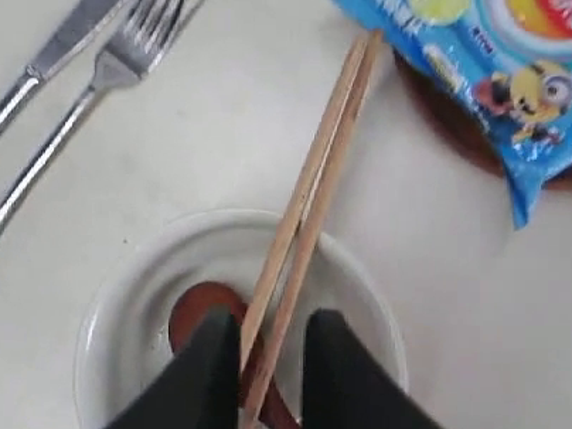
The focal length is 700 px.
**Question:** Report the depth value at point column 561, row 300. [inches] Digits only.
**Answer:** 12.6

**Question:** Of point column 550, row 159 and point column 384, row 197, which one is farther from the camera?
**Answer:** point column 384, row 197

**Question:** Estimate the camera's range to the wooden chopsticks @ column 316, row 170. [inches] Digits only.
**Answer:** 12.3

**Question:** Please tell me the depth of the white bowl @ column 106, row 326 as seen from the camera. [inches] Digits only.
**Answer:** 11.6

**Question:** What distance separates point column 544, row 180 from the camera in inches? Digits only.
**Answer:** 11.1

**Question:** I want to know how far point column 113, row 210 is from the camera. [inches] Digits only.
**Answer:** 13.0

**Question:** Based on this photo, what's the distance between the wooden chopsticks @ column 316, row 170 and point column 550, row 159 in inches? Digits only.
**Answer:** 3.7

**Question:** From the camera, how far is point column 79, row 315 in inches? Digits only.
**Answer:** 12.9

